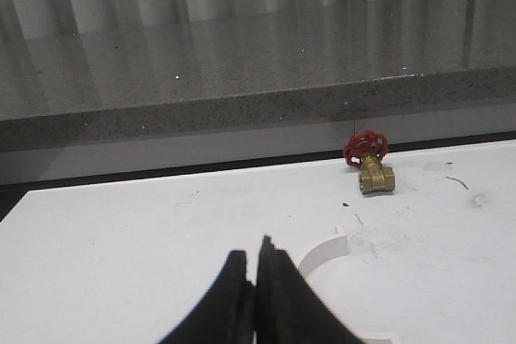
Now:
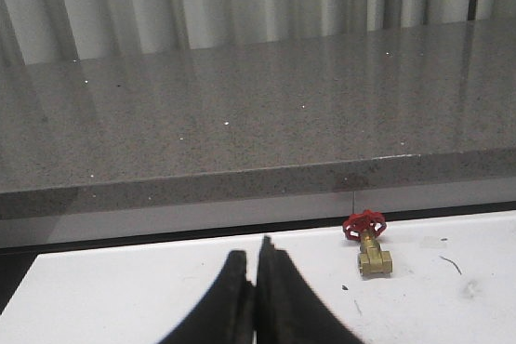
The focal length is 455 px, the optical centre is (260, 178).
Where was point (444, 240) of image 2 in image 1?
[449, 163]
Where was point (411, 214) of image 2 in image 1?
[414, 145]
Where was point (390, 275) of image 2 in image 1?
[392, 192]
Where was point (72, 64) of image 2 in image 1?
[71, 37]
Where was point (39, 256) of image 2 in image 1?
[29, 192]
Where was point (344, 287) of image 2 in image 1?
[344, 204]
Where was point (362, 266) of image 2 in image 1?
[363, 183]
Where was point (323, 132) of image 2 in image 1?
[322, 65]
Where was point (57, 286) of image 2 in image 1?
[45, 214]
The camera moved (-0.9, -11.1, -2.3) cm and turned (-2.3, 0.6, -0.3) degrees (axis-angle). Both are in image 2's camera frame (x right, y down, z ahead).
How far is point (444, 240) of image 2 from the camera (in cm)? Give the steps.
In image 1: (449, 163)
Lens distortion: small
Without the rotation = (449, 163) rotated by (2.3, -0.6, 0.3) degrees = (444, 146)
Shift in y = 146 − 240 = -94 px
Pixels from centre = 146 − 178 = -32 px
Depth = (focal length × move down − pixels from centre × move ahead) / shift = (455 × (-11.1) − (-32) × (-2.3)) / (-94) = (-5050.5 − 73.6) / (-94) = -5124.1 / (-94) = 54.5 cm
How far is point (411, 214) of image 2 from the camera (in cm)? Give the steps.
In image 1: (414, 145)
Lens distortion: small
Without the rotation = (414, 145) rotated by (2.3, -0.6, 0.3) degrees = (409, 128)
Shift in y = 128 − 214 = -86 px
Pixels from centre = 128 − 178 = -50 px
Depth = (focal length × move down − pixels from centre × move ahead) / shift = (455 × (-11.1) − (-50) × (-2.3)) / (-86) = (-5050.5 − 115) / (-86) = -5165.5 / (-86) = 60.1 cm
